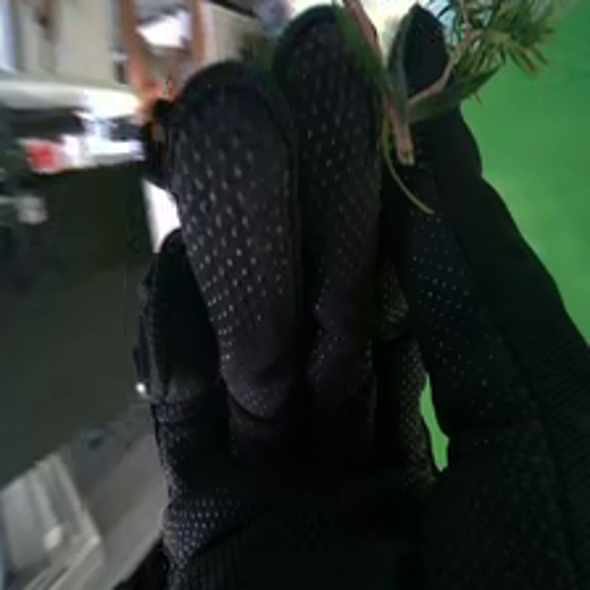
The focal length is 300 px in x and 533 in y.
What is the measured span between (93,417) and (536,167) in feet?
4.741

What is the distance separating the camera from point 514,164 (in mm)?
1044

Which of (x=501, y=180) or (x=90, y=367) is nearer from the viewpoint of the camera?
(x=90, y=367)

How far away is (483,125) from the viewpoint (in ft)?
3.511

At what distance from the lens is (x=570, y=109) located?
95.5 cm

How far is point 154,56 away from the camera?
2156 millimetres

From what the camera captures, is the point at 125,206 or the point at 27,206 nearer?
the point at 27,206

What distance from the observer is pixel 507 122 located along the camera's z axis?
103.8cm

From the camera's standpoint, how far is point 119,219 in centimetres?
81.6

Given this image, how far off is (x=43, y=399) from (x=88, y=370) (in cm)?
9.4

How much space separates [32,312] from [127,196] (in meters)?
0.273

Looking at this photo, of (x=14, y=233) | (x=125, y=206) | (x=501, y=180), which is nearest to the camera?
(x=14, y=233)

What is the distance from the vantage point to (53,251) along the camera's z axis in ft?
2.271

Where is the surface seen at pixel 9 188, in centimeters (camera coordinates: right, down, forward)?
(-60.5, -12.4, 61.9)

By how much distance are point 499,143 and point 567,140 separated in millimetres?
188

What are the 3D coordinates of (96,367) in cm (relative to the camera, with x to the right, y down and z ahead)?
(-53.2, 11.0, 77.8)

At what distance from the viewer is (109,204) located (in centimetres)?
79.3

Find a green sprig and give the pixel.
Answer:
(493, 40)
